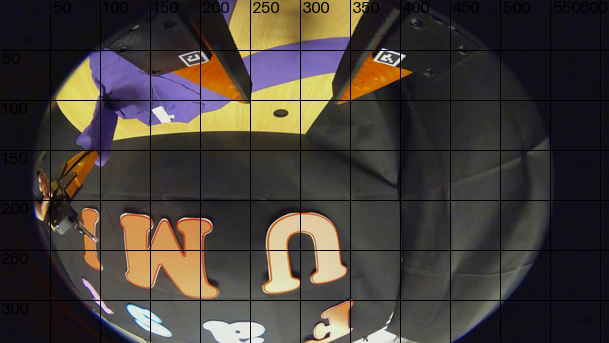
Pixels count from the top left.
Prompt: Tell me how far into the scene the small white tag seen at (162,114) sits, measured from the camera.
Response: around 46.1 centimeters

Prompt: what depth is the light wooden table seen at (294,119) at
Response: around 69.1 centimeters

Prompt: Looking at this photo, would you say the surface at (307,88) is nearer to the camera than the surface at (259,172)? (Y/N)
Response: Y

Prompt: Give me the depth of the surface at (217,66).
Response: around 8.1 centimeters

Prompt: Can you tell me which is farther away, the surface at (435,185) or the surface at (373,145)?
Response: the surface at (373,145)

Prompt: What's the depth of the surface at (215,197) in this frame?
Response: around 55.4 centimeters

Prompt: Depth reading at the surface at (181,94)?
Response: around 40.5 centimeters

